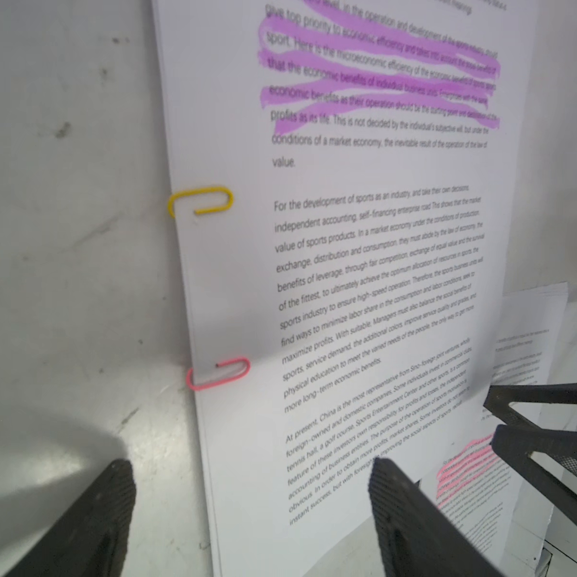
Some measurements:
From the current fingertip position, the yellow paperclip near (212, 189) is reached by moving 0.9 centimetres left, 7.0 centimetres up and 3.5 centimetres forward.
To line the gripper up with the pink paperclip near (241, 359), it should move 0.1 centimetres left and 1.7 centimetres up.
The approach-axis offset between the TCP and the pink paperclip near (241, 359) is 2.8 centimetres.
